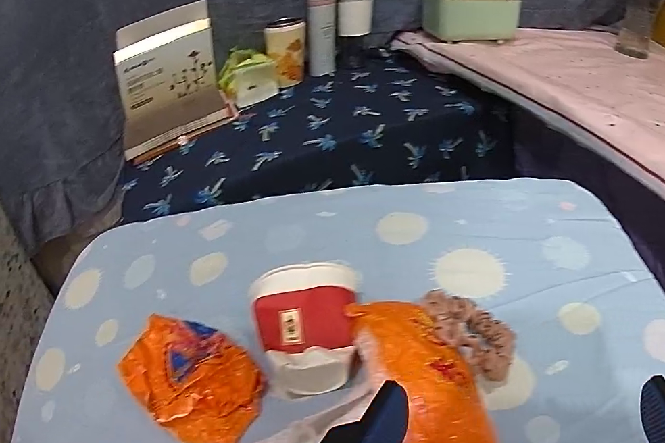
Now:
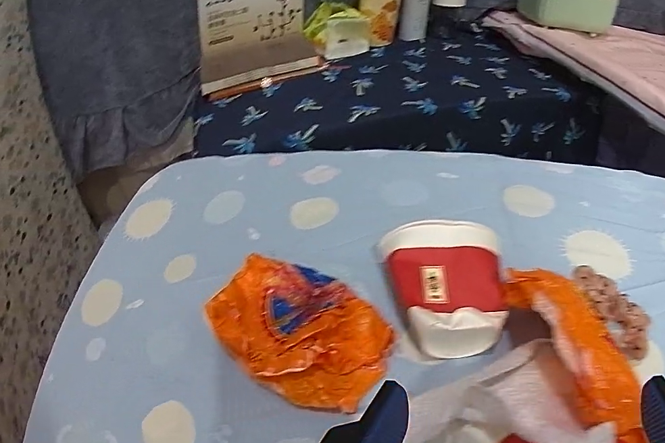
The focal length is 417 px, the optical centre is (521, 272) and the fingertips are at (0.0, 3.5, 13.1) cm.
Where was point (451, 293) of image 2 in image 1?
[305, 334]
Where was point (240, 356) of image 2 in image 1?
[146, 407]
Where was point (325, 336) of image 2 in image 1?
[203, 384]
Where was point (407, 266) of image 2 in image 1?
[268, 312]
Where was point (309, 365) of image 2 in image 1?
[190, 410]
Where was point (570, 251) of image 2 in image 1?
[438, 274]
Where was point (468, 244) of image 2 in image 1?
[320, 284]
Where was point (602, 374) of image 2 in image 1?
[422, 404]
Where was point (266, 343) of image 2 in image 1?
[167, 393]
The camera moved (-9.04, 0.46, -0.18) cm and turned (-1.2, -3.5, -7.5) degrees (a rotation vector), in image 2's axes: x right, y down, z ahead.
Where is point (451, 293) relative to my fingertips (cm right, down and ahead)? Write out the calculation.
Same point in image 1: (305, 334)
Lens distortion: too large to triangulate
Estimated depth ≈ 26.8 cm
Right of the camera = (x - centre x) * depth / focal length = (451 - 521) * 26.8 / 417 = -4.5 cm
Down from the camera = (y - centre y) * depth / focal length = (293 - 272) * 26.8 / 417 = 1.3 cm
From the fingertips = (right, down, depth) - fingertips = (-4.5, 1.3, 26.8) - (0.0, 3.5, 13.1) = (-4.5, -2.2, 13.7) cm
Between the fingers? no
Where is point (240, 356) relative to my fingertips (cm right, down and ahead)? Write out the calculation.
Same point in image 1: (146, 407)
Lens distortion: too large to triangulate
Estimated depth ≈ 21.6 cm
Right of the camera ≈ -17.8 cm
Down from the camera ≈ 5.3 cm
From the fingertips = (right, down, depth) - fingertips = (-17.8, 5.3, 21.6) - (0.0, 3.5, 13.1) = (-17.8, 1.8, 8.5) cm
Between the fingers? no
